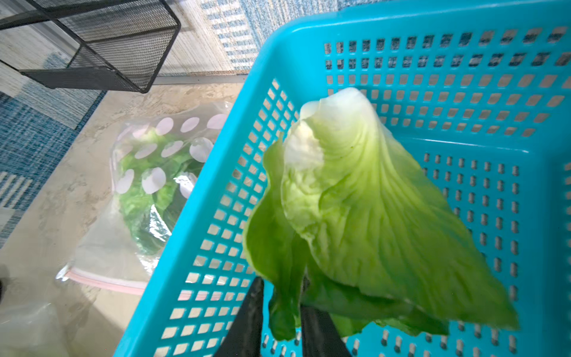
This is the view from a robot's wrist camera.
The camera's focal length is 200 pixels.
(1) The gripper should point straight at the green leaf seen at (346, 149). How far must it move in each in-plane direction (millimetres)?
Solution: right: 39 millimetres, then up: 46 millimetres
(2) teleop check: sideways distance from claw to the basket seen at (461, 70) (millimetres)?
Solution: right: 132 millimetres
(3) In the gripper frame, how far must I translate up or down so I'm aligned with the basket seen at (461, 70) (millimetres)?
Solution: up: 88 millimetres
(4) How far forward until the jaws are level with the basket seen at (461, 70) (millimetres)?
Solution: approx. 106 millimetres
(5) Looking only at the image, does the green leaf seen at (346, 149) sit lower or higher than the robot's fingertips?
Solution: higher
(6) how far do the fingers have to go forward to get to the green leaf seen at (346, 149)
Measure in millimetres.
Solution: approx. 58 millimetres
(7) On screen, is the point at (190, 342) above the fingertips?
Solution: no
